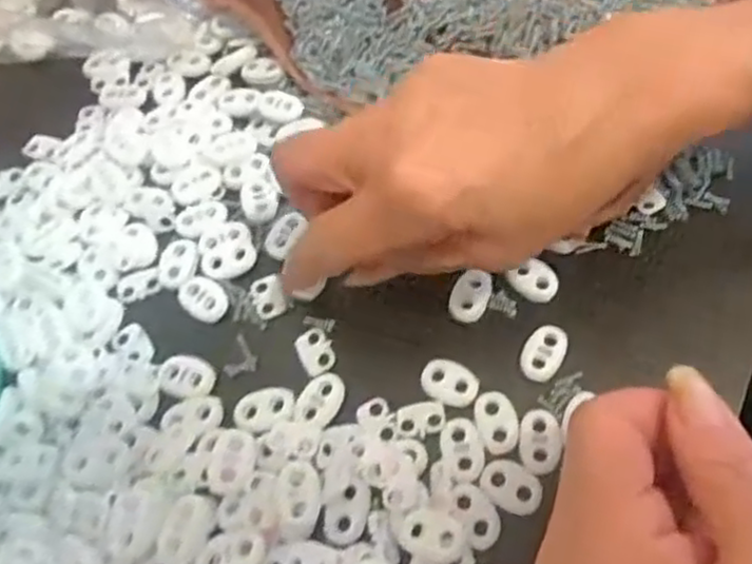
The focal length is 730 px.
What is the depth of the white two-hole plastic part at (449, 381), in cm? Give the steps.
Edges: (420, 384), (479, 384)
Real size ≈ 2.3 cm
Size in pixels = 479 - 420 = 59 px
Depth = focal length * real size / size in pixels = 730 * 2.3 / 59 = 28.5 cm
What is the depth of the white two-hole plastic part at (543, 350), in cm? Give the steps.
Edges: (543, 325), (543, 383)
Real size ≈ 2.3 cm
Size in pixels = 383 - 325 = 58 px
Depth = focal length * real size / size in pixels = 730 * 2.3 / 58 = 28.9 cm
